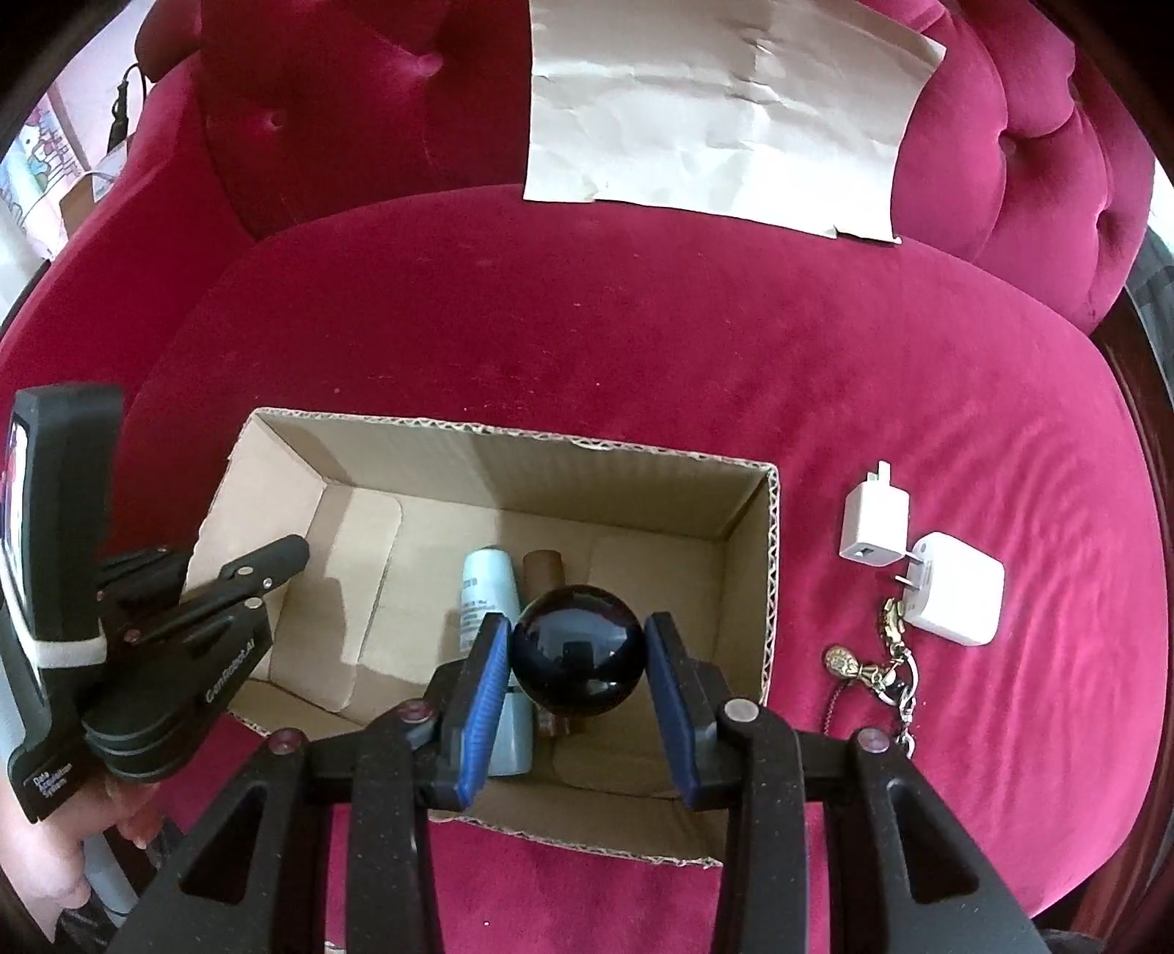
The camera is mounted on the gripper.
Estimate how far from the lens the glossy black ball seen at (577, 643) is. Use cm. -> 10.4cm.
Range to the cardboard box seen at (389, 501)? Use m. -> 0.204m.
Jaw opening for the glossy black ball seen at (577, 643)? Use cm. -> 3.4cm.
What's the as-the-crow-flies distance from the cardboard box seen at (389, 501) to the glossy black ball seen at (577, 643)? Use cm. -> 14.0cm.
